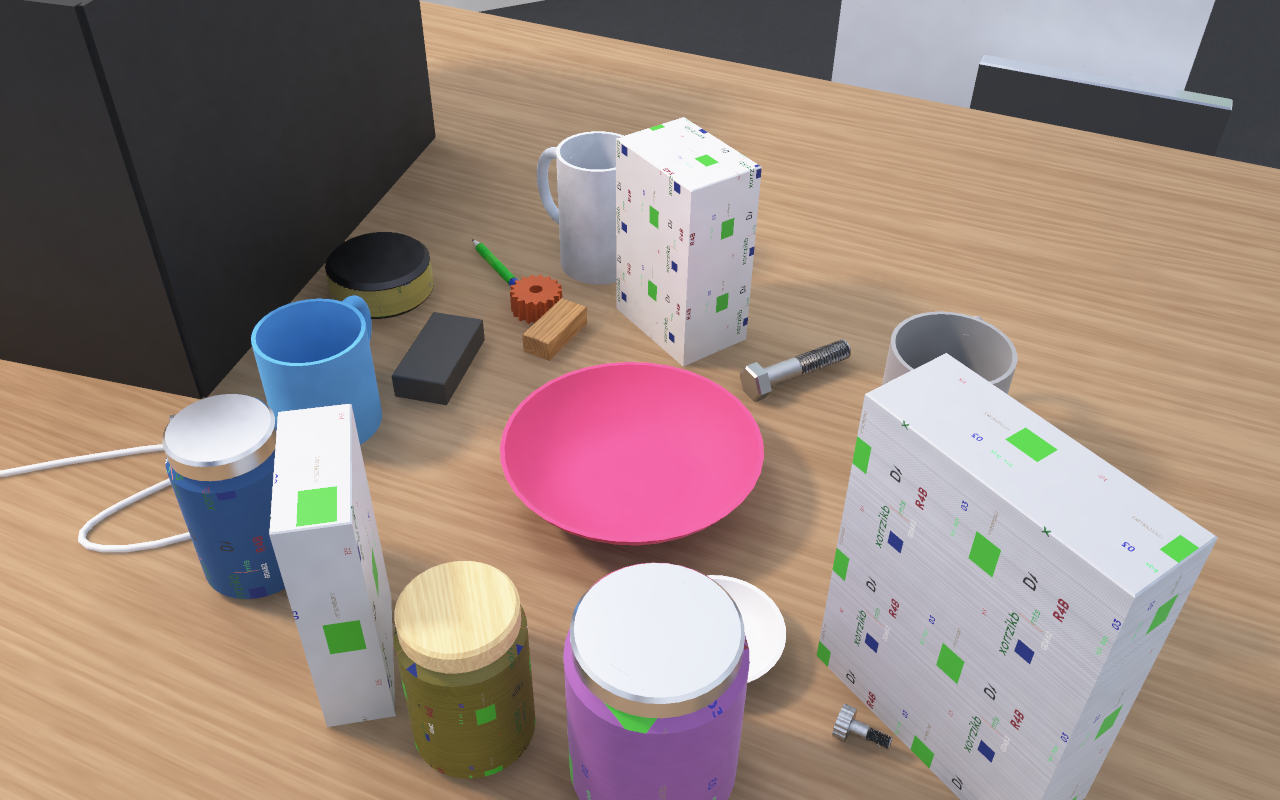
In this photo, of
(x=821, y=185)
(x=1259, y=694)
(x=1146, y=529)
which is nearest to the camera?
(x=1146, y=529)

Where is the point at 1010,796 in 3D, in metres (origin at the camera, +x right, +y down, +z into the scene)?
(0.184, 0.196, 0.553)

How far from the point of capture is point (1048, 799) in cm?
54.2

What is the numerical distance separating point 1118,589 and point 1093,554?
1.7 cm

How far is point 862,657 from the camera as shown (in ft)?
2.028

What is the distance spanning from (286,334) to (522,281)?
205 mm

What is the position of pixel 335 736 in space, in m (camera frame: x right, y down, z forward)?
(-0.168, 0.186, 0.616)

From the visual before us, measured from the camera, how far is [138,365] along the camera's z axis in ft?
2.711

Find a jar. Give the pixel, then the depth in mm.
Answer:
[465, 668], 534 mm

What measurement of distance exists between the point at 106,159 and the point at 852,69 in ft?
7.366

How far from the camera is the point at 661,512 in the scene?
743 millimetres

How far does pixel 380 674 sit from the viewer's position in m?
0.600

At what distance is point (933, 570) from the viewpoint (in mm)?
536

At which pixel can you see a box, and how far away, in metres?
[998,586], 0.501 metres

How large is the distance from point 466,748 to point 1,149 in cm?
49.6

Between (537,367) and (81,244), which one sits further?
(537,367)

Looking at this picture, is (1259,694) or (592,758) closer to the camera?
(592,758)

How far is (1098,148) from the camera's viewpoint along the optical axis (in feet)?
3.767

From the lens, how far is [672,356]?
0.875 metres
